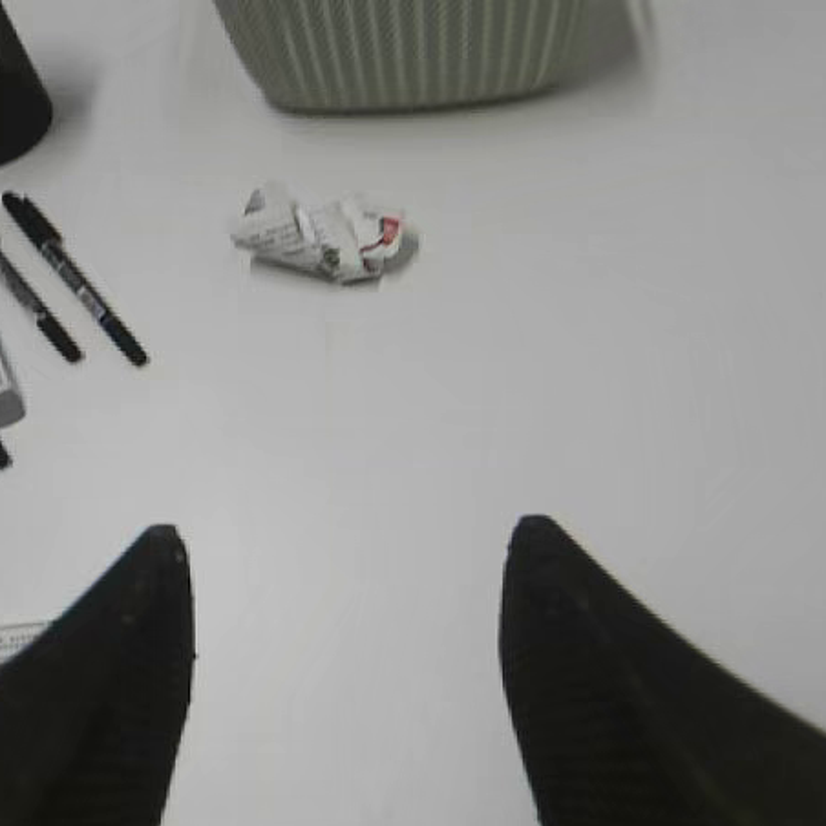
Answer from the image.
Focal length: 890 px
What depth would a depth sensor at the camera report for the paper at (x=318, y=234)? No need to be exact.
The scene depth at the paper at (x=318, y=234) is 410 millimetres.

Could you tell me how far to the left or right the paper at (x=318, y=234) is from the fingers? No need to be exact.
The side-to-side move that centers the gripper on the paper at (x=318, y=234) is 8 millimetres left.

